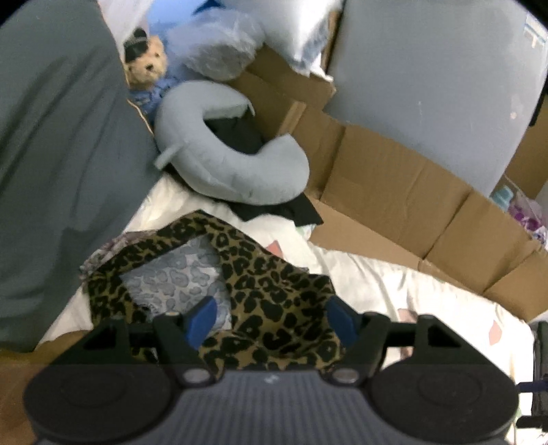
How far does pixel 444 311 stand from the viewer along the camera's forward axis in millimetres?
366

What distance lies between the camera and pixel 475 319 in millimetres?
359

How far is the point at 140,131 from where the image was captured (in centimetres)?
32.0

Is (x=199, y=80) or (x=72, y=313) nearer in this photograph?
(x=72, y=313)

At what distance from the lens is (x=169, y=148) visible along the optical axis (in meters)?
0.321

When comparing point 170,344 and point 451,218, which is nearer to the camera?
point 170,344

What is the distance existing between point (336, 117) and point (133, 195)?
40.0cm

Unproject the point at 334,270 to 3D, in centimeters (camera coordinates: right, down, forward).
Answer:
(9.8, 5.0, 38.2)

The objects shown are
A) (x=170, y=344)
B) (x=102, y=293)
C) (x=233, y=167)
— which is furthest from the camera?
(x=233, y=167)

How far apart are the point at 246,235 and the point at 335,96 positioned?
12.88 inches

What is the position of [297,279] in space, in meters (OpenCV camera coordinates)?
(0.030, 0.048, 0.288)

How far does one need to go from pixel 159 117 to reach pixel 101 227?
187mm

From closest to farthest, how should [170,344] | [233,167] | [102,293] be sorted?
[170,344] → [102,293] → [233,167]

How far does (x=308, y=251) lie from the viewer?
0.395 meters

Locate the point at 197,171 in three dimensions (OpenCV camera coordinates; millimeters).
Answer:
(-104, -94, 341)

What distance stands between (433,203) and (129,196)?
563 mm

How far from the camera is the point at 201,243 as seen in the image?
314 mm

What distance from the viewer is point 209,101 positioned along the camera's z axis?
386mm

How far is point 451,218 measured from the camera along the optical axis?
1.465 feet

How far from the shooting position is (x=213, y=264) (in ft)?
0.979

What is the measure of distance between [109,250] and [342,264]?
358mm

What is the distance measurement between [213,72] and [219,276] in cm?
36.4

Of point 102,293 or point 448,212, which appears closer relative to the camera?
point 102,293
